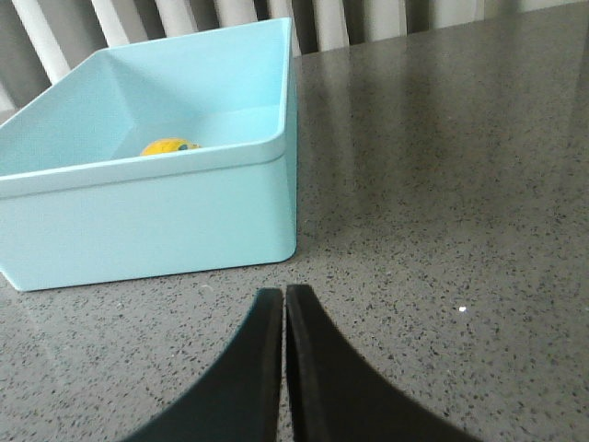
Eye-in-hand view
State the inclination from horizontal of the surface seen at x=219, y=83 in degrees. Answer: 89°
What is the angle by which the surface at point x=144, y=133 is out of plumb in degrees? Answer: 88°
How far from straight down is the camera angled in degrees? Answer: 54°
